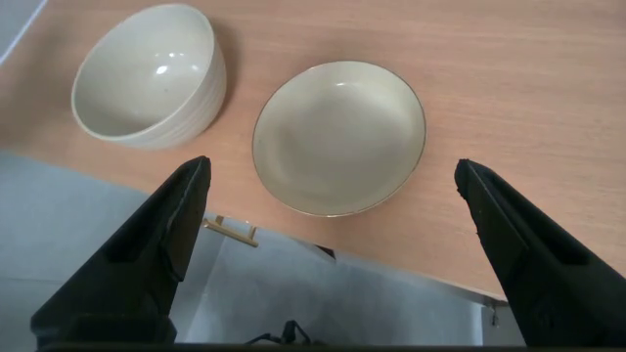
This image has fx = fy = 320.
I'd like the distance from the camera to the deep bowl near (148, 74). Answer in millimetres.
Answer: 332 millimetres
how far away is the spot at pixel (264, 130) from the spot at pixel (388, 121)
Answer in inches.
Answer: 4.0 inches
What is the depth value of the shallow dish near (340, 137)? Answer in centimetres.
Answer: 26.1 centimetres
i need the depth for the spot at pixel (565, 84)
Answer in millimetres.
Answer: 228 millimetres
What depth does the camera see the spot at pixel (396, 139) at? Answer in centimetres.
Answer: 24.3 centimetres
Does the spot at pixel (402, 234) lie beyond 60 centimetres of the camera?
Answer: no
